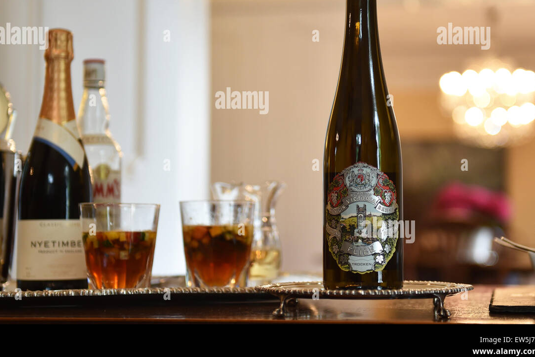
Quick one: the glass pitcher located at (260, 226) or the ornate wine label located at (361, 219), which is farther out from the camera?
A: the ornate wine label B: the glass pitcher
B: the glass pitcher
What's the depth to the silver serving tray located at (356, 293)?
A: 1.07 m B: 2.36 m
A: 1.07 m
What's the depth of the point at (365, 101) in this frame?
A: 0.12 m B: 0.57 m C: 1.25 m D: 0.26 m
C: 1.25 m
In this picture, how far from the camera is the point at (20, 191)?
A: 2.28 m B: 1.36 m
B: 1.36 m
Estimate the real-world distance between the ornate wine label located at (361, 219) and the glass pitcher located at (260, 226).
A: 0.24 m B: 0.43 m
B: 0.43 m
